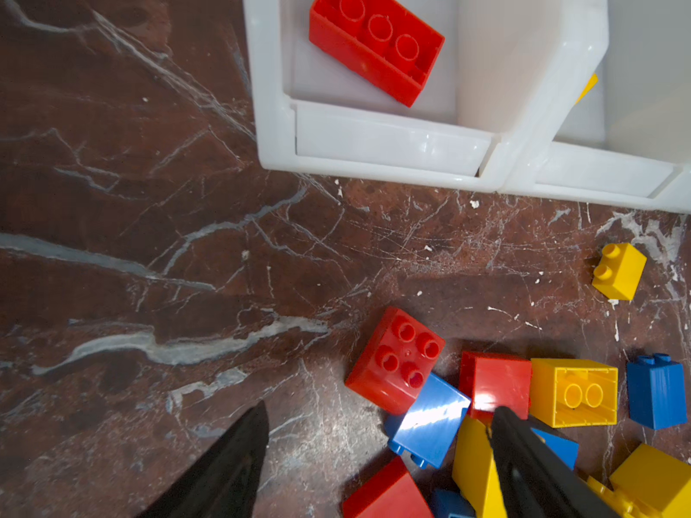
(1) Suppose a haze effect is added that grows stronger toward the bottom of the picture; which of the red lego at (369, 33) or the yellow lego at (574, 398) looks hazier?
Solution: The yellow lego.
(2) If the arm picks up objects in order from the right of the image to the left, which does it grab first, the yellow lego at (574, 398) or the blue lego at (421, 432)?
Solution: The yellow lego.
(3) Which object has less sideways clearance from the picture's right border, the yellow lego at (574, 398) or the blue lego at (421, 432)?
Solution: The yellow lego.
